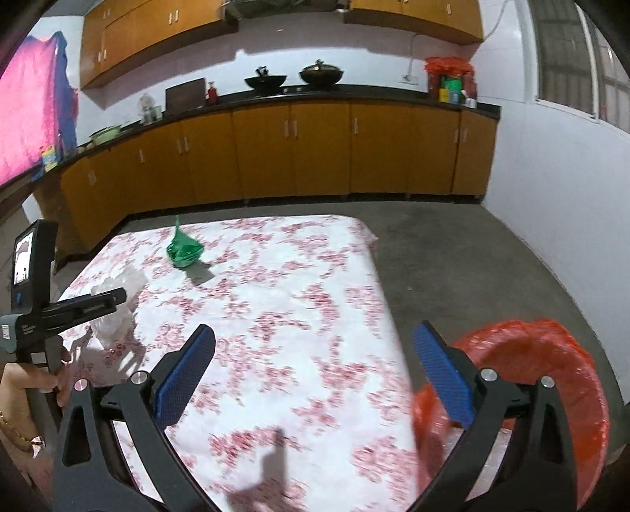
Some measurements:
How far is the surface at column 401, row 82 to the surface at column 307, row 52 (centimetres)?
Approximately 83.5 centimetres.
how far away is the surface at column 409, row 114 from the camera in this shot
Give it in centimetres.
Approximately 130.8 centimetres.
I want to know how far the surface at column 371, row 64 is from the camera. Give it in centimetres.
Approximately 151.9 centimetres.
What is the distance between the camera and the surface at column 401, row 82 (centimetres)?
Approximately 159.5 centimetres.
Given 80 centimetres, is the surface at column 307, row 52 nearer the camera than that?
No.
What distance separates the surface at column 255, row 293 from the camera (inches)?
Approximately 11.1 inches.
